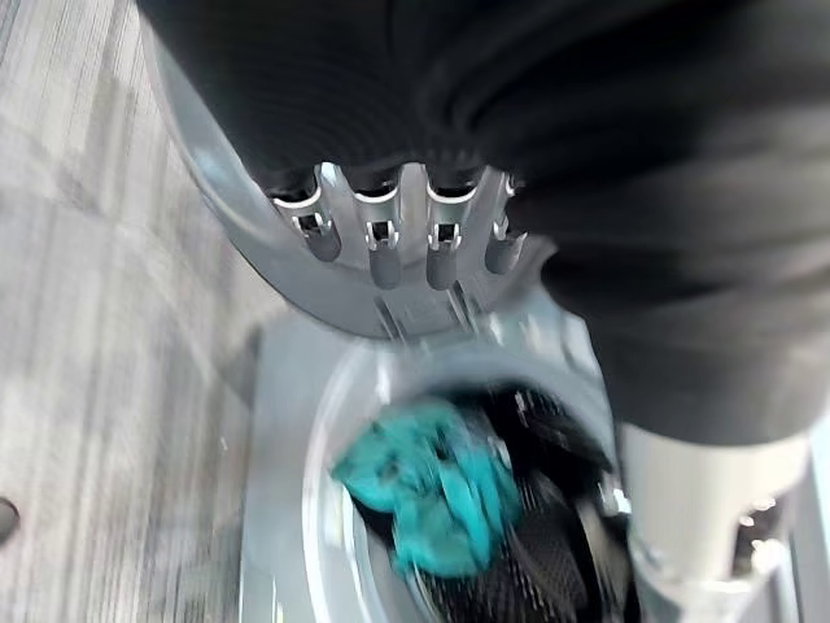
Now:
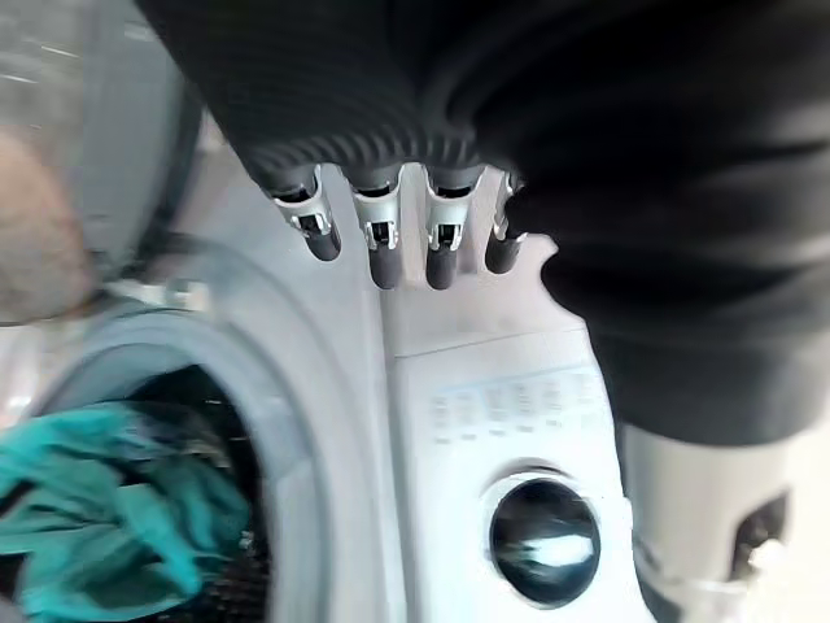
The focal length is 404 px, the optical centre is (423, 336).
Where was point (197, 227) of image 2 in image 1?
hidden
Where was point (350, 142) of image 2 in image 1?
on the gripper
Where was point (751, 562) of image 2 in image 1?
on the gripper
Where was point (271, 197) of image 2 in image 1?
on the gripper
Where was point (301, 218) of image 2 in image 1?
on the gripper
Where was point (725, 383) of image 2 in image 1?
on the gripper
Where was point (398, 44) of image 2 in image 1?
on the gripper
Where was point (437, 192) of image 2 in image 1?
on the gripper
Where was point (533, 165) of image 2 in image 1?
on the gripper
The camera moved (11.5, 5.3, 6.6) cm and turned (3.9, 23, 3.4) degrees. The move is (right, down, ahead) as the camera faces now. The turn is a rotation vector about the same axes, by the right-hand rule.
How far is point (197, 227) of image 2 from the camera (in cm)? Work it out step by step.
Match in image 1: hidden, so can't triangulate
Depth by eye ≈ 26.0 cm
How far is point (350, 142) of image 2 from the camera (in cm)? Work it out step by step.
Match in image 1: it moves with the camera, so can't triangulate
Depth by eye ≈ 7.6 cm
